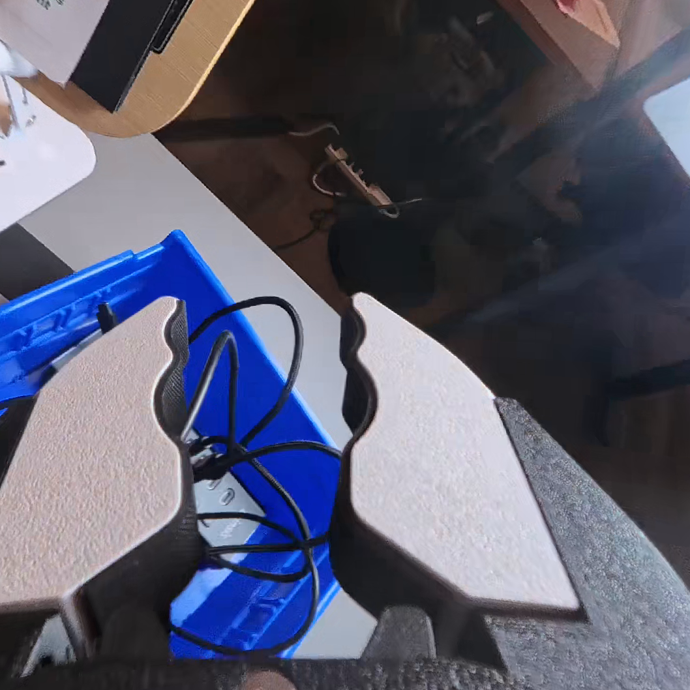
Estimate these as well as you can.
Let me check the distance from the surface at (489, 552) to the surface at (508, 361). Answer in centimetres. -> Straight line: 197.2 cm.
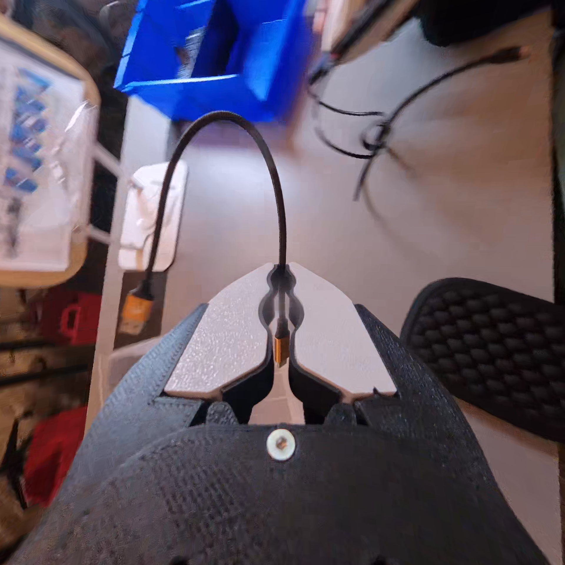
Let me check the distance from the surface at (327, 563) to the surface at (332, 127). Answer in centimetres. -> Straight line: 43.8 cm.
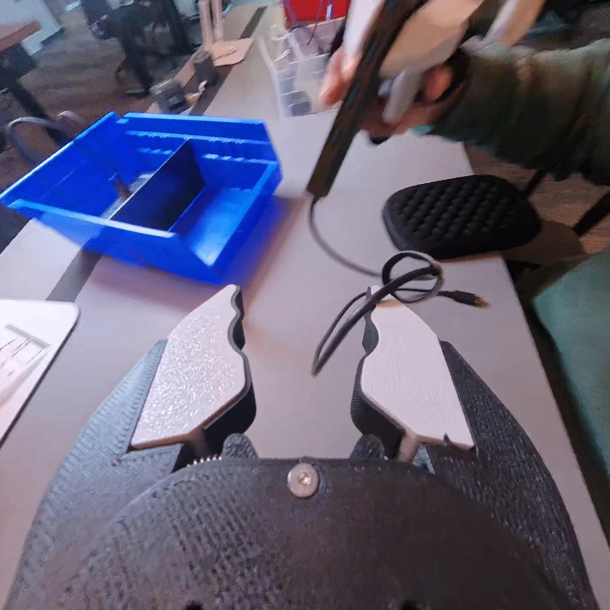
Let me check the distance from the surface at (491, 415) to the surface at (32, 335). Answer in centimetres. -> Straight line: 47.7 cm.
